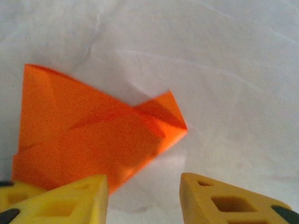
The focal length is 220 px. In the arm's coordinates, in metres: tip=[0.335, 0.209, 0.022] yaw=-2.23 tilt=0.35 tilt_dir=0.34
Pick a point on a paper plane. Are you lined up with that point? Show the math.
Paper plane: at (87, 131)
Going straight down, the gripper lands at: (150, 170)
Error right in the picture ≈ -0.030 m
Error up in the picture ≈ 0.019 m
Picture right, in the arm's axes = (cos(yaw), sin(yaw)) = (cos(-2.23), sin(-2.23)) = (-0.612, -0.790)
Picture up, in the arm's axes = (-sin(yaw), cos(yaw)) = (0.790, -0.612)
Move = error right · picture right + error up · picture up = -0.030 · (-0.612, -0.790) + 0.019 · (0.790, -0.612) = (0.033, 0.012) m
New position = tip + move = (0.335, 0.209) + (0.033, 0.012) = (0.368, 0.221) m
Distance to move = √(0.033² + 0.012²) = 0.035 m
Lined up (within 0.02 m)? 0.035 ≥ 0.02, so no
